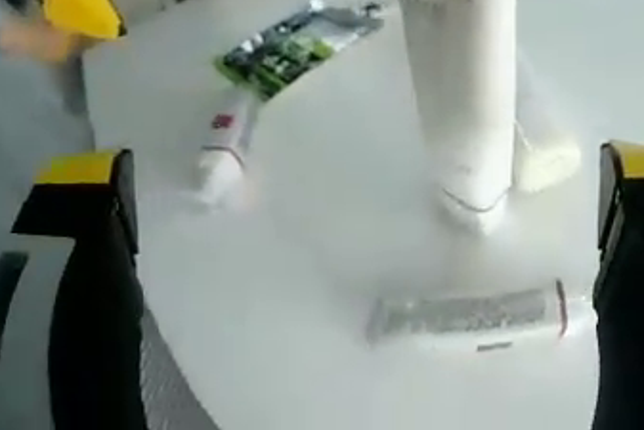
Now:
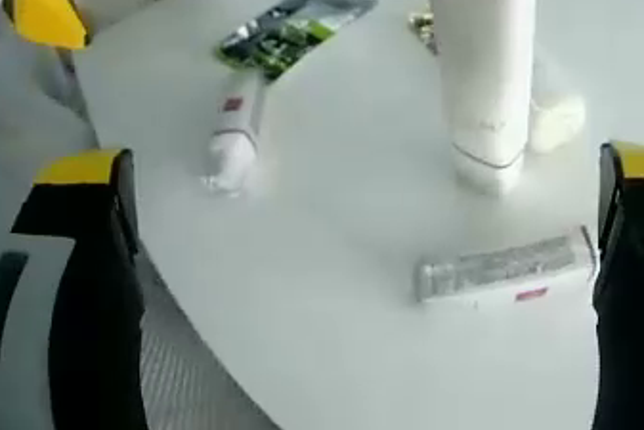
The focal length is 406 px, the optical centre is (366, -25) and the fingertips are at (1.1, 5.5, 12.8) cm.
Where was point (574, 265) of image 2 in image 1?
[542, 321]
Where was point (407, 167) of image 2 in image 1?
[391, 197]
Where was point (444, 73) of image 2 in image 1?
[421, 110]
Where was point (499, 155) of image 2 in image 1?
[478, 199]
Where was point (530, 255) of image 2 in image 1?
[496, 307]
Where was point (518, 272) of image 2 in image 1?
[482, 324]
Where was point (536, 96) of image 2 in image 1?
[527, 133]
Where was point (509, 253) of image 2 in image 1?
[474, 303]
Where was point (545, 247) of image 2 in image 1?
[514, 299]
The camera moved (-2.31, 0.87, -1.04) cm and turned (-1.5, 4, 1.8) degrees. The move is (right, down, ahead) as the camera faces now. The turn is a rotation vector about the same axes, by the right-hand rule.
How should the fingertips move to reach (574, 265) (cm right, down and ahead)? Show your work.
In image 1: (542, 321)
Lens distortion: significant, but it mostly cancels in the depth
Corrected for the turn = (542, 321) rotated by (1.5, -4, -1.8) degrees = (516, 289)
Shift in x = 516 - 574 = -58 px
Pixels from centre = 516 - 366 = 150 px
Depth = (focal length · move right - pixels from centre · move ahead) / shift = (406 · (-2.31) - 150 · (-1.04)) / (-58) = (-937.86 - (-156)) / (-58) = -781.86 / (-58) = 13.5 cm
Right of the camera ≈ 9.8 cm
Down from the camera ≈ 13.6 cm
Offset = (right, down, depth) - fingertips = (9.8, 13.6, 13.5) - (1.1, 5.5, 12.8) = (8.7, 8.1, 0.7) cm
Would the fingertips close on that exact spot? no
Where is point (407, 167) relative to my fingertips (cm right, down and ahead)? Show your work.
In image 1: (391, 197)
Lens distortion: significant, but it mostly cancels in the depth
Corrected for the turn = (391, 197) rotated by (1.5, -4, -1.8) degrees = (369, 182)
Shift in x = 369 - 407 = -38 px
Pixels from centre = 369 - 366 = 3 px
Depth = (focal length · move right - pixels from centre · move ahead) / shift = (406 · (-2.31) - 3 · (-1.04)) / (-38) = (-937.86 - (-3.12)) / (-38) = -934.74 / (-38) = 24.6 cm
Right of the camera ≈ 2.7 cm
Down from the camera ≈ 12.7 cm
Offset = (right, down, depth) - fingertips = (2.7, 12.7, 24.6) - (1.1, 5.5, 12.8) = (1.6, 7.2, 11.8) cm
Would the fingertips close on that exact spot? no
